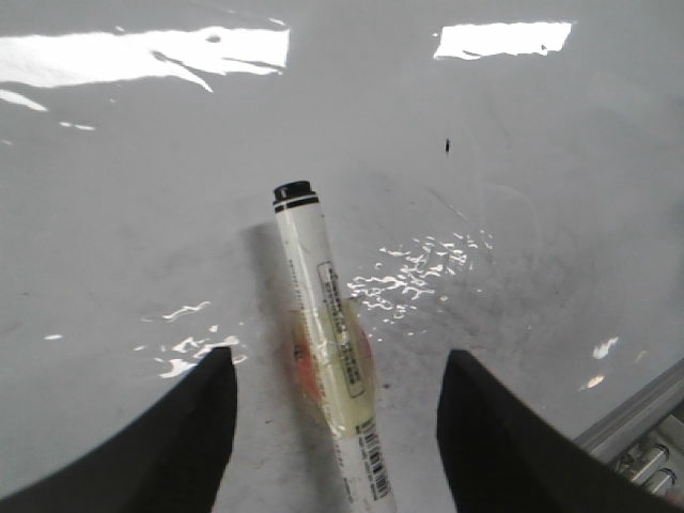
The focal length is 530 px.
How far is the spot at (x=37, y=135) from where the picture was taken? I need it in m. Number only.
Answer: 0.152
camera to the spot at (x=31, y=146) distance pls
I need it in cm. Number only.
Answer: 15.1
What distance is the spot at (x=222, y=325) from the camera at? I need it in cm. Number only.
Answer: 17.7
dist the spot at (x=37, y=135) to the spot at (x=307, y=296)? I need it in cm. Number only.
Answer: 9.1
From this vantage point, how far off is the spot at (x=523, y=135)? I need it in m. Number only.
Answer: 0.297
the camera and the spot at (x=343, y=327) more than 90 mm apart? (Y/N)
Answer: Y
